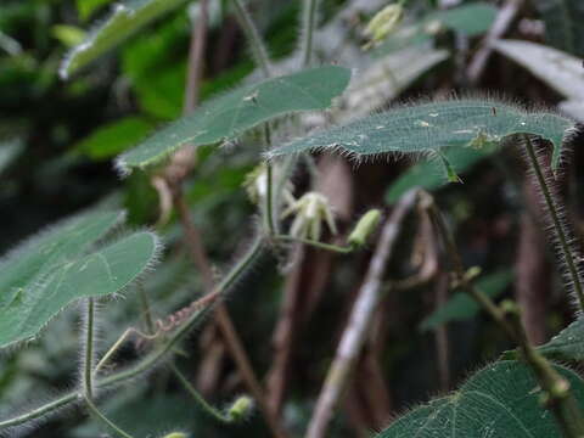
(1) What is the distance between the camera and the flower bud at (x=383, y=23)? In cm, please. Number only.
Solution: 38.2
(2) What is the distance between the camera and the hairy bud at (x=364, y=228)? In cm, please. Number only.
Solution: 31.1
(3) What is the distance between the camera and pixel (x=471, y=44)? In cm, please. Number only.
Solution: 46.5
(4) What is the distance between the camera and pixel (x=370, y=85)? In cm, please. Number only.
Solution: 42.3
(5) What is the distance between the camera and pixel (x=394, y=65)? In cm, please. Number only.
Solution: 43.4
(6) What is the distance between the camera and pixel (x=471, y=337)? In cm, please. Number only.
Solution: 49.6
